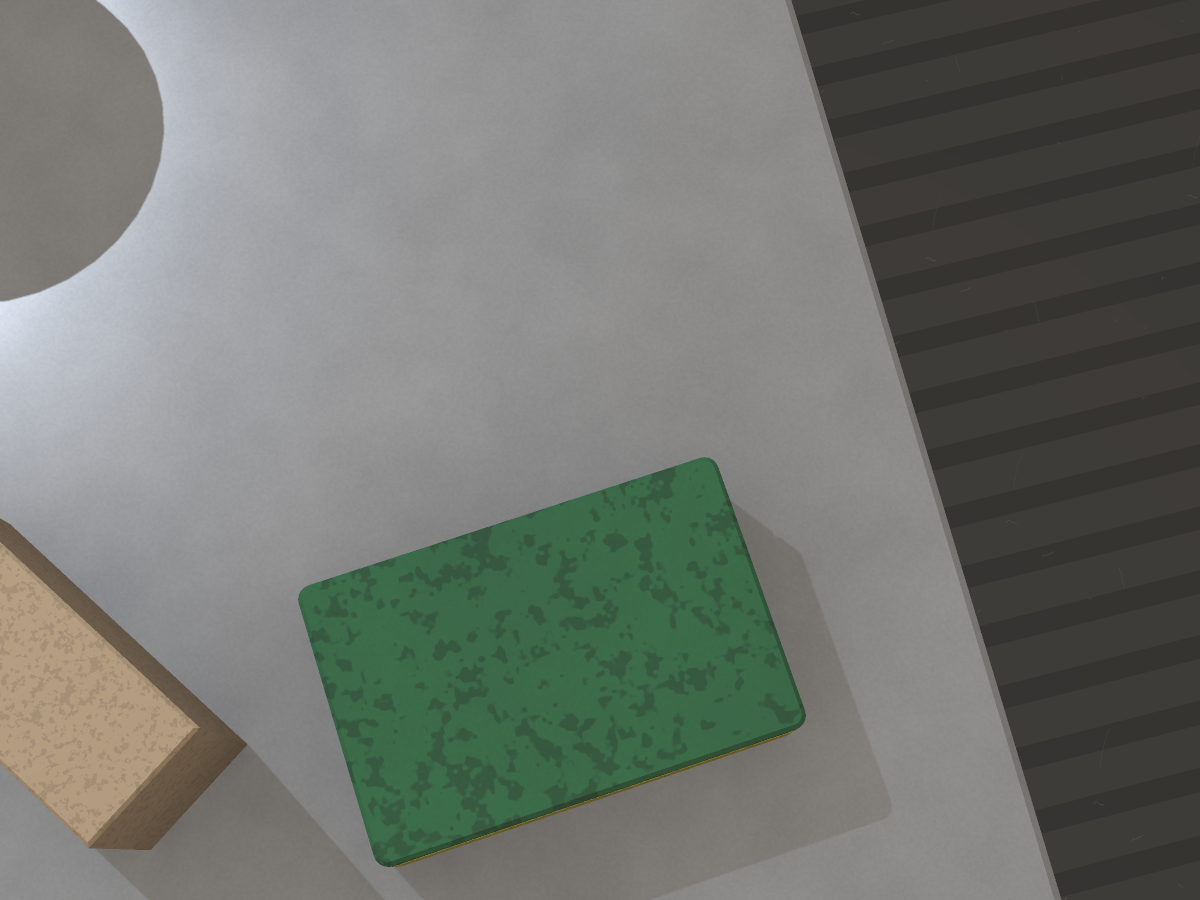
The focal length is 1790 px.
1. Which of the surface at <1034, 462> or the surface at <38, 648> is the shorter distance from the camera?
the surface at <38, 648>
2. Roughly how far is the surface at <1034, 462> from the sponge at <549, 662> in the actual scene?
around 0.956 m
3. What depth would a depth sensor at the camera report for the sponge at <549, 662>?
around 0.388 m
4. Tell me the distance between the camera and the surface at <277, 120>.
around 0.443 m
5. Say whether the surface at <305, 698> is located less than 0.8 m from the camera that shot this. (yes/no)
yes
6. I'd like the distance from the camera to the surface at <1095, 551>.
around 1.273 m
